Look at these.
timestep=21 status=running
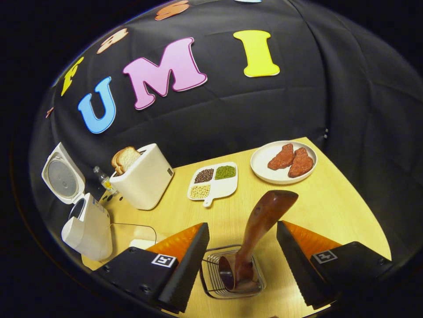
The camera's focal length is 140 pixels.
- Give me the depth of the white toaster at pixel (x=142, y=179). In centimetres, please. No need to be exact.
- About 39 centimetres from the camera.
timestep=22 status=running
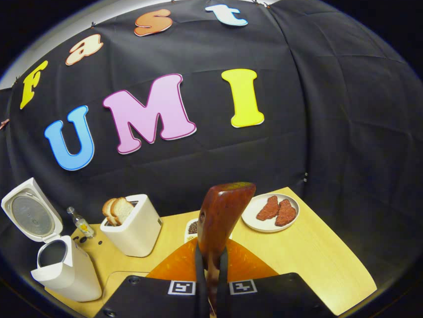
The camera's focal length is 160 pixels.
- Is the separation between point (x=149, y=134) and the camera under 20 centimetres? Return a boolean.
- False
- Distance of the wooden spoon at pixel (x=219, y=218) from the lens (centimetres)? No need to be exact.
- Around 8 centimetres.
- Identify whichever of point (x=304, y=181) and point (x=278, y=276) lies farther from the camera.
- Point (x=304, y=181) lies farther out.
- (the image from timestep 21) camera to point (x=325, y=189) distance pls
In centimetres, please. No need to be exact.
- Roughly 24 centimetres from the viewpoint.
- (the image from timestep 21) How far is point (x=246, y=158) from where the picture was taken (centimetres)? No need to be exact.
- 47 centimetres, roughly.
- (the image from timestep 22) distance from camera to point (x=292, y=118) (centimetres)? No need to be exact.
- About 68 centimetres.
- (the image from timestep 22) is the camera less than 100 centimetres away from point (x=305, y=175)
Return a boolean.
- True
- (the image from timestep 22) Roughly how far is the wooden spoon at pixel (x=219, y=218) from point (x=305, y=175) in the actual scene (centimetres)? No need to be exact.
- Straight line: 92 centimetres.
